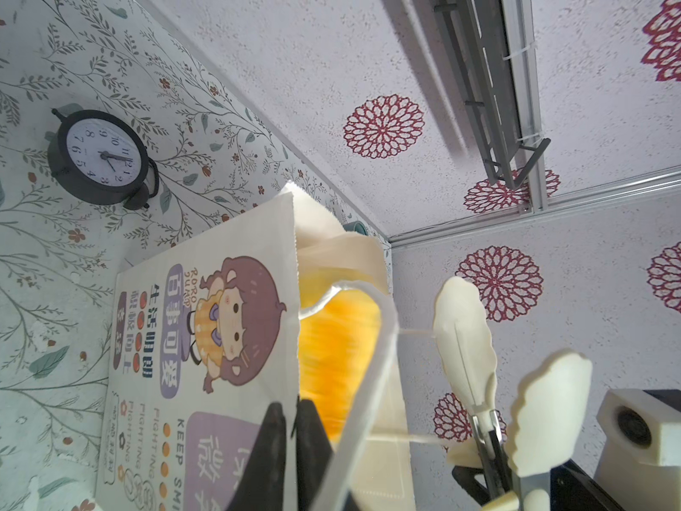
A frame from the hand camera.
Q: Along the viewing direction, how far away is the small black clock at x=97, y=157 (millimeters)? Digits only.
A: 268
Q: Between the spot at x=501, y=223 and the spot at x=189, y=393, which is nearer the lens?
A: spot at x=189, y=393
Q: Estimate the distance between the camera and the spot at x=417, y=101. In millimeters, please. Digits only.
A: 594
Q: Give the depth of the spot at x=132, y=19 relative to the camera. In millimeters, please. Digits only.
A: 355
Q: Is the distance from the camera to the spot at x=459, y=168 smaller than the distance from the camera to the spot at x=357, y=54? Write 1 for yes and 0 for no.
A: 0
